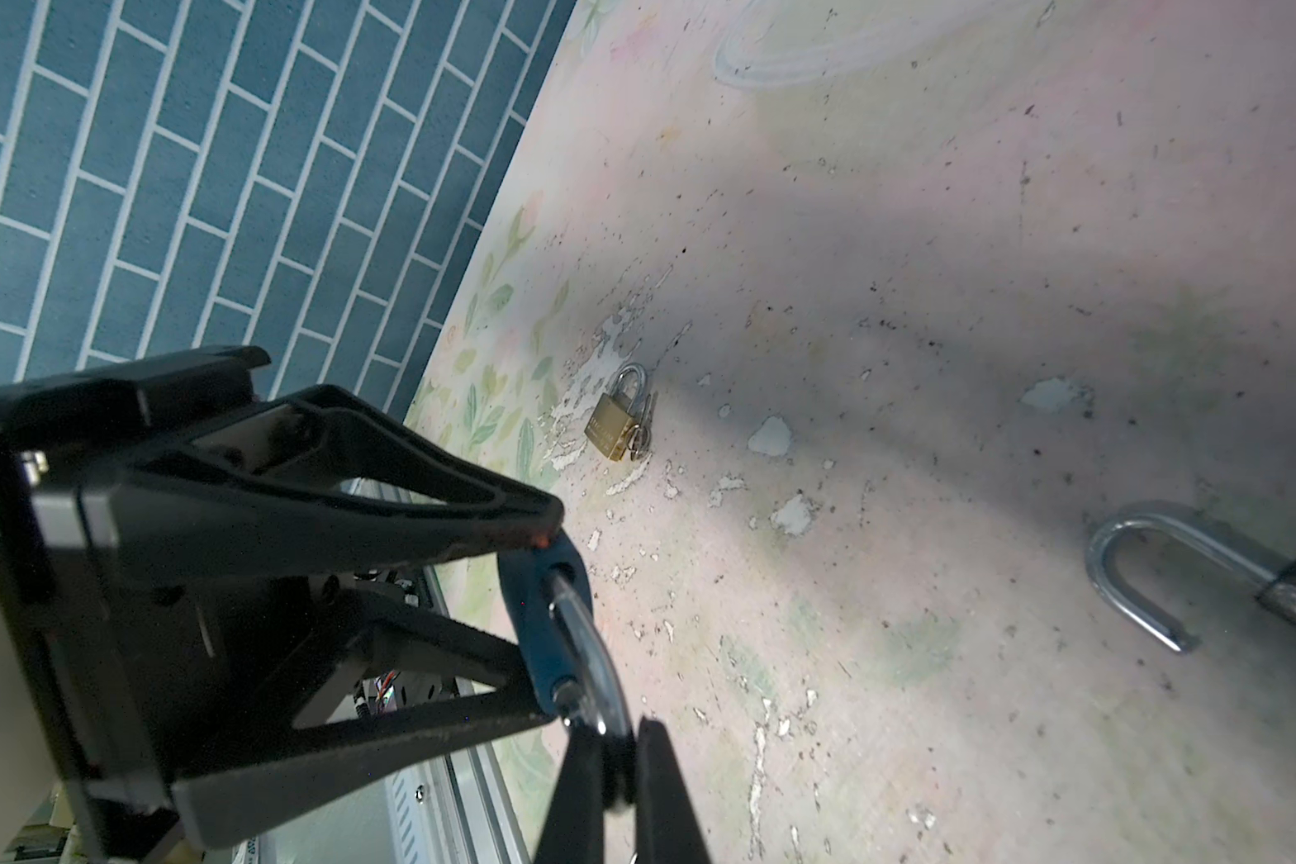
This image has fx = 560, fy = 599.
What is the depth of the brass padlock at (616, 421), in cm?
32.6
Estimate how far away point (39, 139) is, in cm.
48.3
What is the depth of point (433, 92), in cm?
60.7
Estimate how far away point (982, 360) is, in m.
0.19
